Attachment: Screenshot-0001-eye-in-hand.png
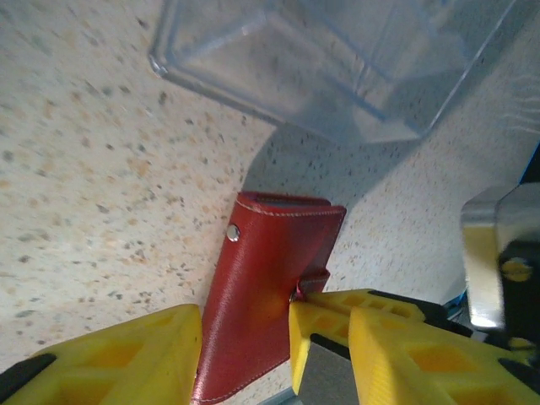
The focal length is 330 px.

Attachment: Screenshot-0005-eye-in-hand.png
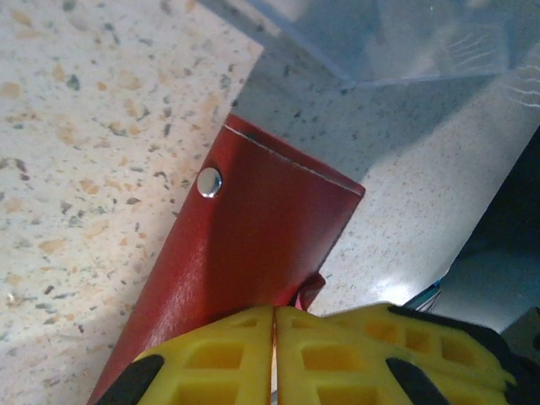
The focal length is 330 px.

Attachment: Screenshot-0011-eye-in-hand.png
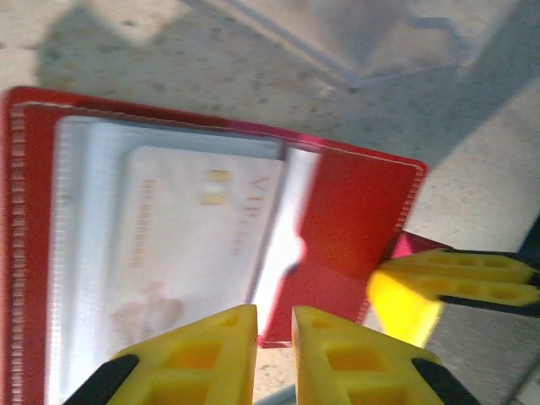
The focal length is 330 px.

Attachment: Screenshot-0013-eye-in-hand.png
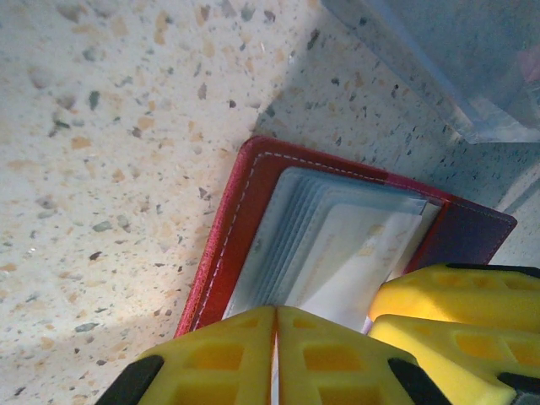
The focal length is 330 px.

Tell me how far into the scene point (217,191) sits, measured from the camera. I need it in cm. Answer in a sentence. It's roughly 7.6cm from the lens.
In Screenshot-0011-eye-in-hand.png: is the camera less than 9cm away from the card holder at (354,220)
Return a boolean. false
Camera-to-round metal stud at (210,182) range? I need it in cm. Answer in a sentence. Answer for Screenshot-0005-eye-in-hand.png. That's 7.4cm.
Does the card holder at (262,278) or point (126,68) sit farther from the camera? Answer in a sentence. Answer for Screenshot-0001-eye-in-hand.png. The farther one is the card holder at (262,278).
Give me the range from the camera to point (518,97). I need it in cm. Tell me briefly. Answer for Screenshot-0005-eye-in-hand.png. 31.0cm from the camera.
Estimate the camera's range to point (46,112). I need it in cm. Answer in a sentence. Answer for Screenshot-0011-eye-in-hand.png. It's 7.3cm away.
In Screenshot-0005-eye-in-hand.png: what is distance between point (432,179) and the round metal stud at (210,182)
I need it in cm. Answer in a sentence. I get 21.1cm.
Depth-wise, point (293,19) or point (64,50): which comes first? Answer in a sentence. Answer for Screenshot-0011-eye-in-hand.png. Point (64,50) is closest.
